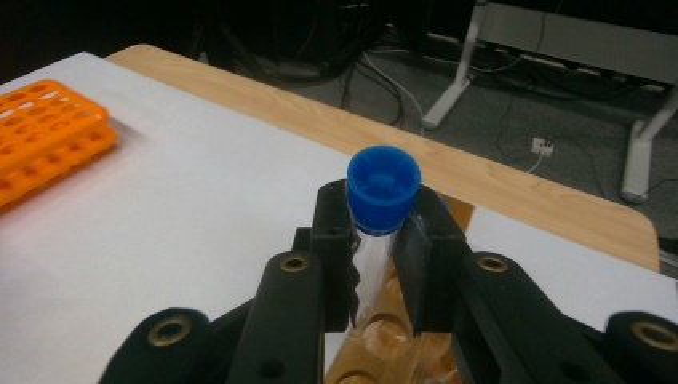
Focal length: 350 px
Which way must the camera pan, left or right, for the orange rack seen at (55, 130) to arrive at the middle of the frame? left
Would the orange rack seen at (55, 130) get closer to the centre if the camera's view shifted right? no
